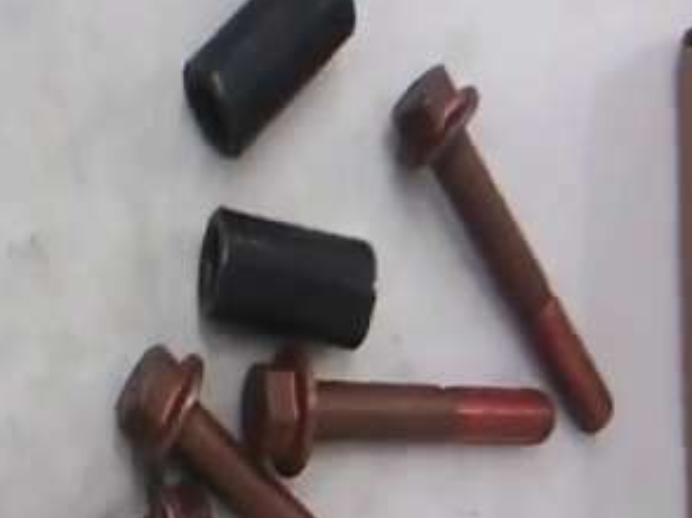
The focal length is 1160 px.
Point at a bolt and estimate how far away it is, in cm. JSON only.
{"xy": [431, 114], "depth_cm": 21.2}
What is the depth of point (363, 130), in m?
0.218
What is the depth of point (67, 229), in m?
0.198
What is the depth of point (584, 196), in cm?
23.4
